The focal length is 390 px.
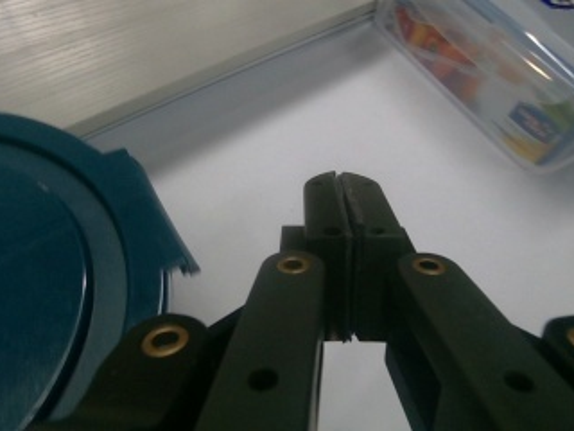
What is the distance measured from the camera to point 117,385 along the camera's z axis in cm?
5.4

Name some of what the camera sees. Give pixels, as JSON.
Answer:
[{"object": "round blue-lidded container", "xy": [31, 288]}]

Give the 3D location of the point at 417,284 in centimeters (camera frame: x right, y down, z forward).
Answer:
(2.4, 1.3, 7.0)

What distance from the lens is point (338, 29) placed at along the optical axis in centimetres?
30.7

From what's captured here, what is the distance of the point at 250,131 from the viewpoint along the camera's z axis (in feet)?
0.791

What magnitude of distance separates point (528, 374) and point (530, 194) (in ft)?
0.760

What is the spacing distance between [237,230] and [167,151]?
6.5cm

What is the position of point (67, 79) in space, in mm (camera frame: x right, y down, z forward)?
(-124, -77, 227)

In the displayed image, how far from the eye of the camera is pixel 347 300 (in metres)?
0.089

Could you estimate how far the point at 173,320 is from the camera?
0.066 meters

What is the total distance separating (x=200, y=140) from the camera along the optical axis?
9.13 inches

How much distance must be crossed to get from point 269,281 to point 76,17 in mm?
265

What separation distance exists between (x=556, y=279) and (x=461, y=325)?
0.643 ft

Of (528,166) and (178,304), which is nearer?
(178,304)

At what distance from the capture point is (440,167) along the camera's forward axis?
24.4 centimetres

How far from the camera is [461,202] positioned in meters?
0.231

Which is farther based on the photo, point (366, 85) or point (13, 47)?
point (366, 85)

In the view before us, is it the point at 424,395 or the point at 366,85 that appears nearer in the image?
the point at 424,395
